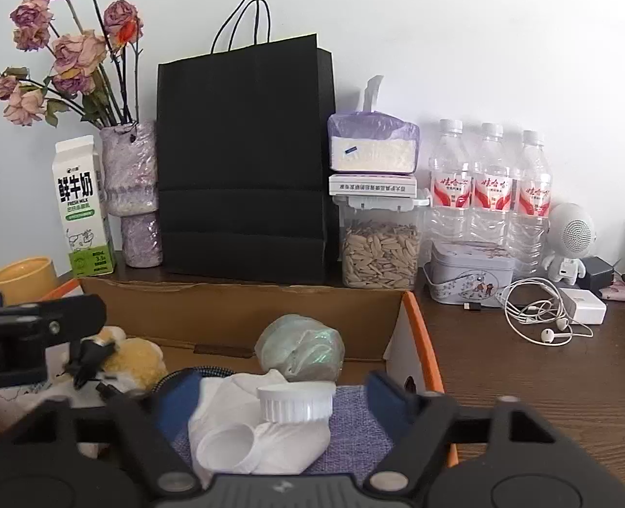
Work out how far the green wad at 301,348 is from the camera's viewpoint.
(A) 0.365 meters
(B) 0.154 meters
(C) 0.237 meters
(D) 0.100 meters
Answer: C
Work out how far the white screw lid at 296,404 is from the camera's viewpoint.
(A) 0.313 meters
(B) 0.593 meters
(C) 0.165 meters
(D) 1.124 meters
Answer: C
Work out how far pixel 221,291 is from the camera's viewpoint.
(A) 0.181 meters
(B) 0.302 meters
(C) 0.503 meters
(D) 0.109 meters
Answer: B
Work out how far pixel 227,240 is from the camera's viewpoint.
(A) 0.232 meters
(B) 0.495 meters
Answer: B
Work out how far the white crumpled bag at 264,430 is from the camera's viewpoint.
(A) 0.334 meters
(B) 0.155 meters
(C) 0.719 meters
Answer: B
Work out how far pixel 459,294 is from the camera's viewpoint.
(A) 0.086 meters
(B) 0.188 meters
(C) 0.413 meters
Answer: C
